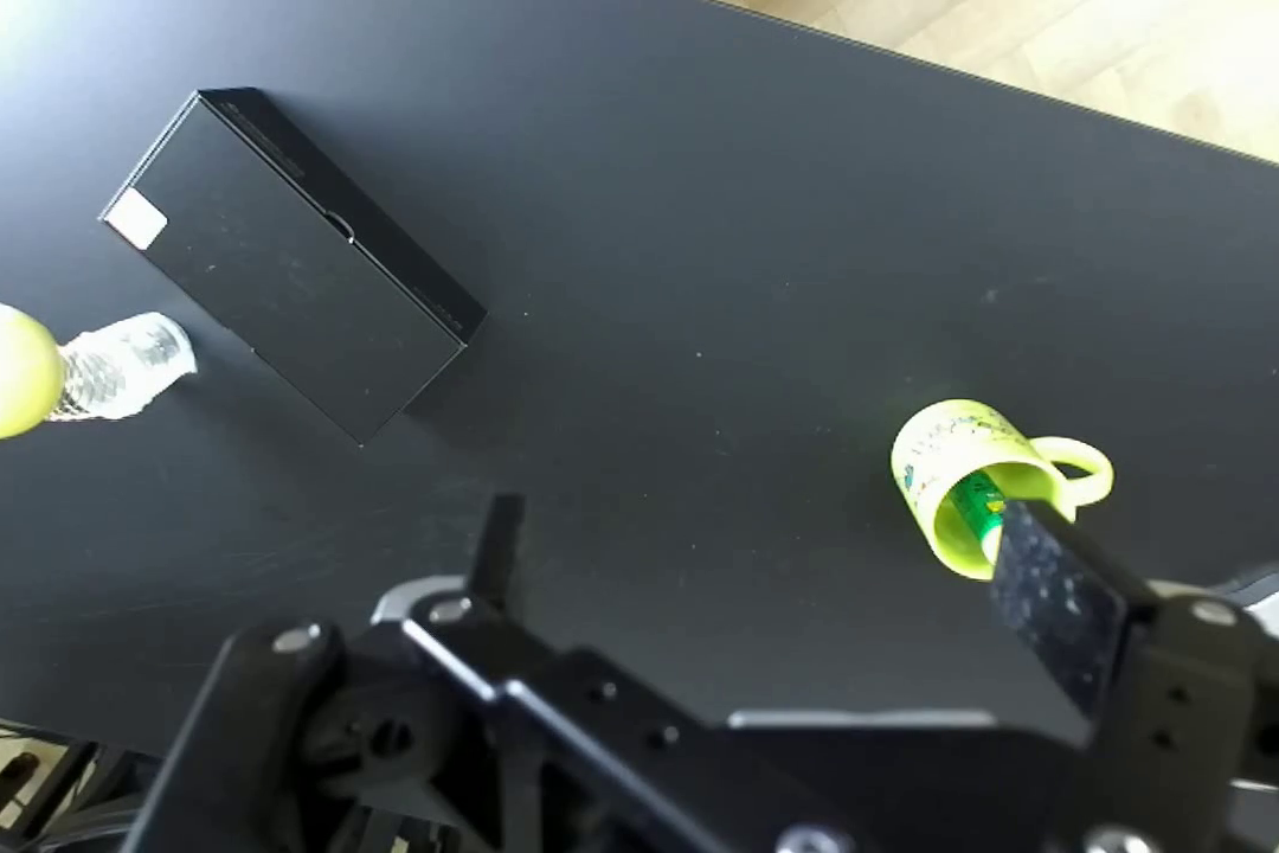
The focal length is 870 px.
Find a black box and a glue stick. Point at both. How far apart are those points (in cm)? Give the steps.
Black box: at (287, 268), depth: about 50.9 cm
Glue stick: at (978, 504), depth: about 55.7 cm
Gap across the image: about 44.9 cm
Depth gap = 55.7 - 50.9 = 4.8 cm
Total distance = sqrt(gap across the image^2 + depth gap^2) = sqrt(44.9^2 + 4.8^2) = 45.2 cm
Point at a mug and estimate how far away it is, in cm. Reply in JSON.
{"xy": [949, 450], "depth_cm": 54.0}
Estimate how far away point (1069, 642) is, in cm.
13.6
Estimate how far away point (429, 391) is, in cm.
61.7
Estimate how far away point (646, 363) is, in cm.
60.1
